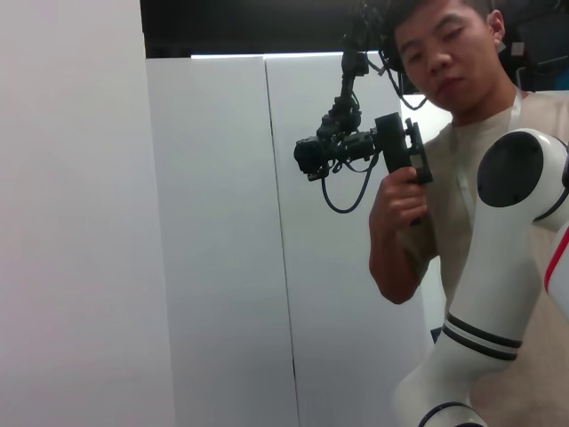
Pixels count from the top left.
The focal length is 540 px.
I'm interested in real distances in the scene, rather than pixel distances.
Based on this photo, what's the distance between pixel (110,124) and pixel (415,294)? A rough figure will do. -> 103 cm
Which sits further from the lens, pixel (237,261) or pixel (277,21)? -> pixel (277,21)
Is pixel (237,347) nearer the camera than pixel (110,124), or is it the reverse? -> pixel (110,124)
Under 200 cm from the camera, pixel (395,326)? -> yes
